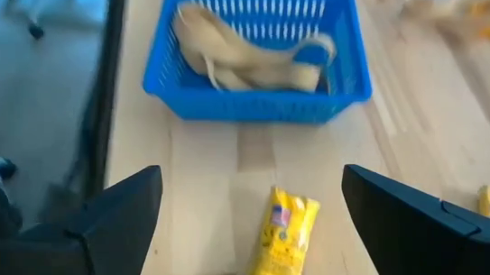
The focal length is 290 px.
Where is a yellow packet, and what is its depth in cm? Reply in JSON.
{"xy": [283, 238], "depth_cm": 18.1}
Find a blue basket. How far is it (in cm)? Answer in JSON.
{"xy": [252, 98], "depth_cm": 19.4}
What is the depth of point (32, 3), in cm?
142.5
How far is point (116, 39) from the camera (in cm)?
29.8
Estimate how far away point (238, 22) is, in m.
0.27
